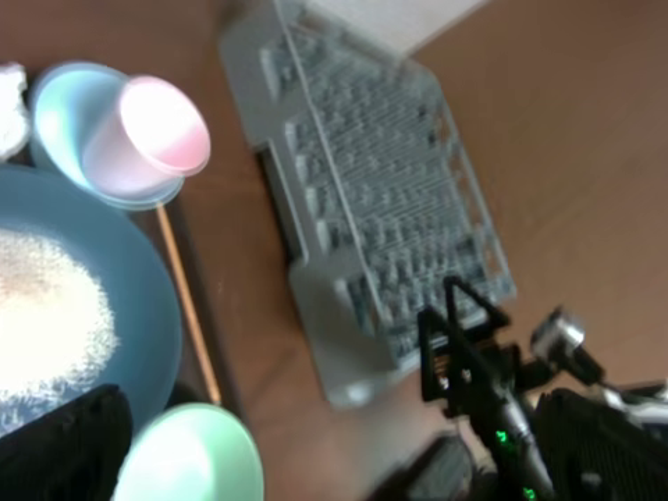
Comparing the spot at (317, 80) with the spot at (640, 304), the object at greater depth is the spot at (640, 304).
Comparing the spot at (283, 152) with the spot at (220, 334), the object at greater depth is the spot at (283, 152).
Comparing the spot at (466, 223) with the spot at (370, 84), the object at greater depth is the spot at (466, 223).
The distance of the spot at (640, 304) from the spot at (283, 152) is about 28 inches.
